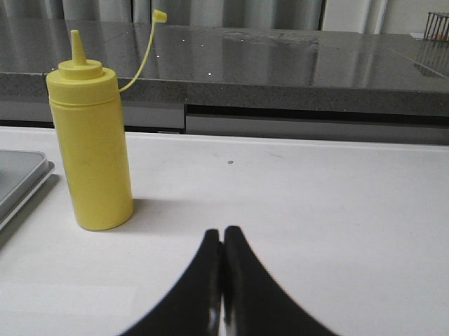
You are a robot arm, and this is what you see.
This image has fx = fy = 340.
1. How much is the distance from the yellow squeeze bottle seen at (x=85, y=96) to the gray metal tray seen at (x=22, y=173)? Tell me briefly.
Just about 18.2 centimeters.
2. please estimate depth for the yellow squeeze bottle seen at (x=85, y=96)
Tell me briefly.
Close to 28.4 centimeters.
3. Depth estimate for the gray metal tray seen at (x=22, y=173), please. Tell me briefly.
40.4 centimeters or so.
